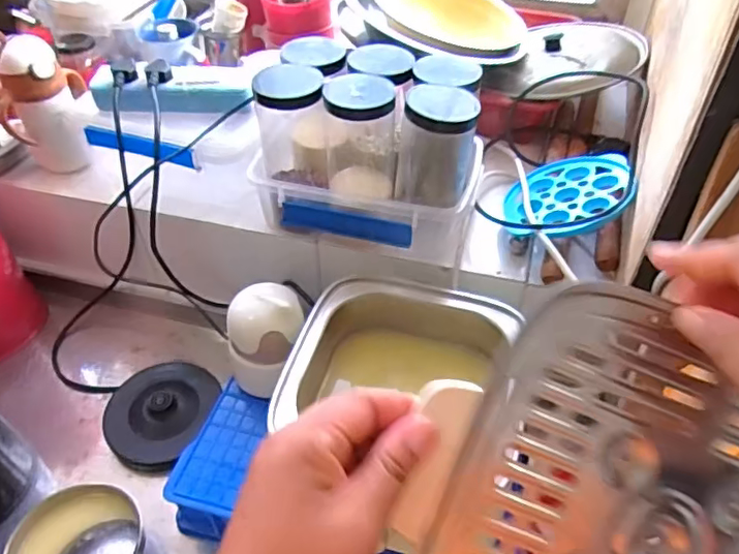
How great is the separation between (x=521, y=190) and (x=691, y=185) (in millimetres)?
250

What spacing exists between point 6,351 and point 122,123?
356 mm

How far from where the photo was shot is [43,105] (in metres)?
0.706

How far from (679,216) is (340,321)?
330 mm

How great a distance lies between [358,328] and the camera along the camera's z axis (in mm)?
647

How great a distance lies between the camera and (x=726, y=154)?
17.03 inches

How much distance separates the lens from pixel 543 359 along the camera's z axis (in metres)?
0.289

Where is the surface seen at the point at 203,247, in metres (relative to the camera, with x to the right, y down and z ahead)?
(-0.225, -0.040, 0.804)

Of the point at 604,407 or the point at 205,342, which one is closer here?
the point at 604,407

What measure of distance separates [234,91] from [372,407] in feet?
1.801

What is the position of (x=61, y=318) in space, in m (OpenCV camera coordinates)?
(-0.442, 0.060, 0.860)

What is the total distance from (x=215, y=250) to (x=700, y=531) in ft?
2.171

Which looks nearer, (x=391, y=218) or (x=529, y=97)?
(x=391, y=218)

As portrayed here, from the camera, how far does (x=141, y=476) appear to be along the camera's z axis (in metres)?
0.677

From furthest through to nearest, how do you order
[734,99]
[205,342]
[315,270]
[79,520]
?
1. [205,342]
2. [315,270]
3. [79,520]
4. [734,99]

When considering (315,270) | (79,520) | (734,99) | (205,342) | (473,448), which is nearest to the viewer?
(473,448)

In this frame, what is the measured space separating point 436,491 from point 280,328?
0.356 meters

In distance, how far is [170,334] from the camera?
32.51 inches

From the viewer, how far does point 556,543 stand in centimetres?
29.0

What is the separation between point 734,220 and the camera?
44.8 centimetres

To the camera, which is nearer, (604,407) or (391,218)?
(604,407)

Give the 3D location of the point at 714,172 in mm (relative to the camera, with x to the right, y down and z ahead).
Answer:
(264, -80, 445)

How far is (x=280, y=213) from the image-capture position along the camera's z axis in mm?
670
